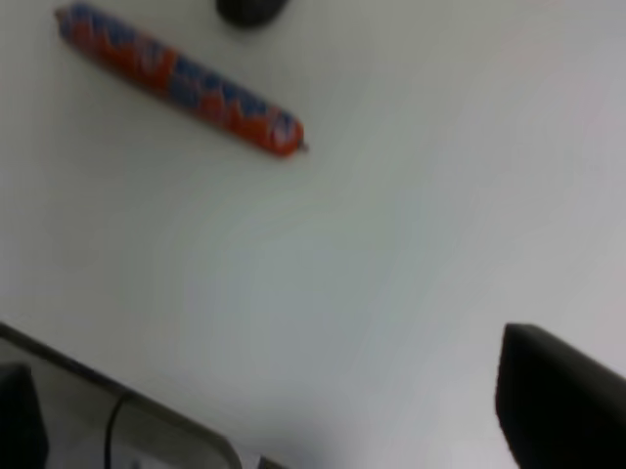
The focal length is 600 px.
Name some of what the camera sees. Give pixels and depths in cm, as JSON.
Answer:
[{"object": "sausage", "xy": [181, 81], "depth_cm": 35.3}]

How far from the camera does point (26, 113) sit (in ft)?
1.24

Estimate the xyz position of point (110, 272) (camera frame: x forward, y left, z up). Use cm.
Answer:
(37.1, 12.8, -1.6)

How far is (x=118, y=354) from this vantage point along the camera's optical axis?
0.37 m

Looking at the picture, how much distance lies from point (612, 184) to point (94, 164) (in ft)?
1.04

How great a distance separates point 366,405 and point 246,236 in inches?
4.95

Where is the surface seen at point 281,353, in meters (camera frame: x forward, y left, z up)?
(0.367, 0.023, -0.065)

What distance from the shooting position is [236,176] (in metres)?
0.37

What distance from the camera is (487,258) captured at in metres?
0.37

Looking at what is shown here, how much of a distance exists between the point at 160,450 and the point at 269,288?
11.5 centimetres

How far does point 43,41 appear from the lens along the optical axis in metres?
0.38

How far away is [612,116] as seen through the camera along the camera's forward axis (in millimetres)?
370

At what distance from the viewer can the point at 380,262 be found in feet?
1.21

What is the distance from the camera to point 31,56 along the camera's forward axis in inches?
14.93

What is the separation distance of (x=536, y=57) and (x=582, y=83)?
0.03 m
